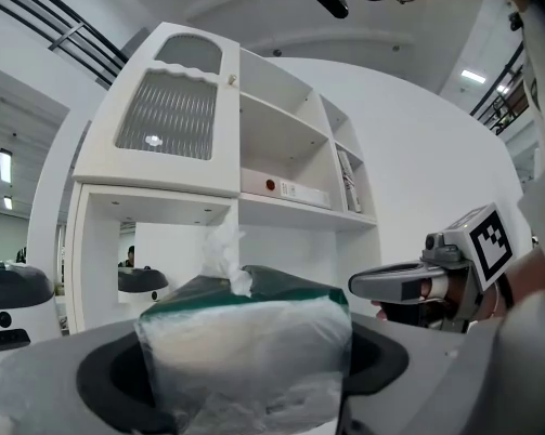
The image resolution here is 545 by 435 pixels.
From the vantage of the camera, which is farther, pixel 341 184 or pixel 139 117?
pixel 341 184

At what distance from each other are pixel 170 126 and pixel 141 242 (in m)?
1.308

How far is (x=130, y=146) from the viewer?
205mm

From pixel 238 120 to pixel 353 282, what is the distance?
37.8cm

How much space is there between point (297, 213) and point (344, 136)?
675 millimetres

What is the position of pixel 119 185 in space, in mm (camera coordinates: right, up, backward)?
(-239, 59, -194)

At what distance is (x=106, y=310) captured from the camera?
0.193 meters

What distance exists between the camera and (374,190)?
2.387ft

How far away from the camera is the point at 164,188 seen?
23.7 centimetres

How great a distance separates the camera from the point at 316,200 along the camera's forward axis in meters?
0.460

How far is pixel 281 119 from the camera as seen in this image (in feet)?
1.636

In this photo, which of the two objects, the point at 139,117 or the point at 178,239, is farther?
the point at 178,239

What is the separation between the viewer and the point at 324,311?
0.068m

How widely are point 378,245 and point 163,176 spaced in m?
0.822

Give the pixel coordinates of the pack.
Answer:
(245, 363)

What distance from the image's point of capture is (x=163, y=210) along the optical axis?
29.1 centimetres

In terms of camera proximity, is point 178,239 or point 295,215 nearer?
point 295,215

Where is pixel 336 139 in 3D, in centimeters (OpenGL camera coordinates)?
(37.0, 44.9, -89.6)
